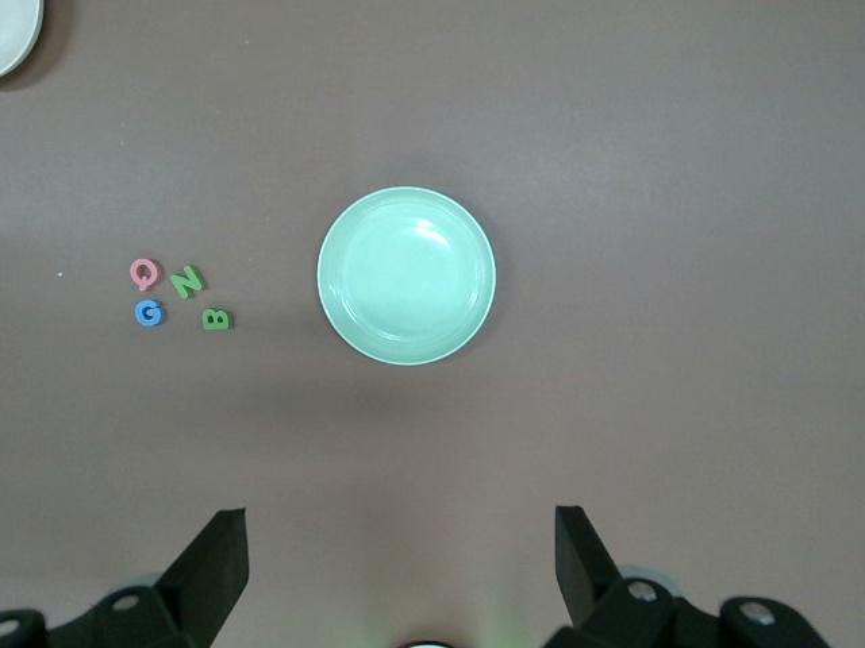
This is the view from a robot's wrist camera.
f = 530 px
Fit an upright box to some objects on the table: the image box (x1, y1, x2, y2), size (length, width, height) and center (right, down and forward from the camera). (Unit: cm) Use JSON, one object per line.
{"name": "mint green plate", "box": [318, 188, 496, 366], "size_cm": [19.3, 19.3, 2.2], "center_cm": [-3.0, -5.2, 59.6]}

